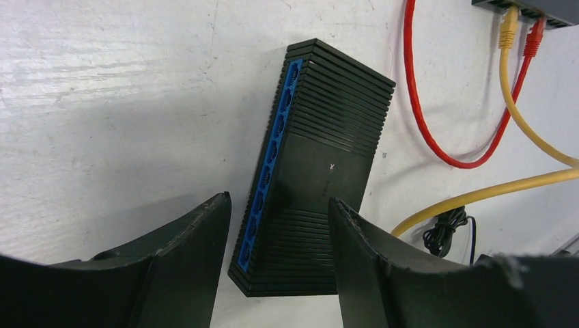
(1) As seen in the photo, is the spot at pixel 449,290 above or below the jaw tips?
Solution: In the photo, the spot at pixel 449,290 is below the jaw tips.
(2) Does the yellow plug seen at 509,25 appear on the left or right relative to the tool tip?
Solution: Right, judging by the image.
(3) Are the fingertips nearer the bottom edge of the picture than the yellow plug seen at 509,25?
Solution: Yes.
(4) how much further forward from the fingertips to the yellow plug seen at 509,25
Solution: 18.3 centimeters.
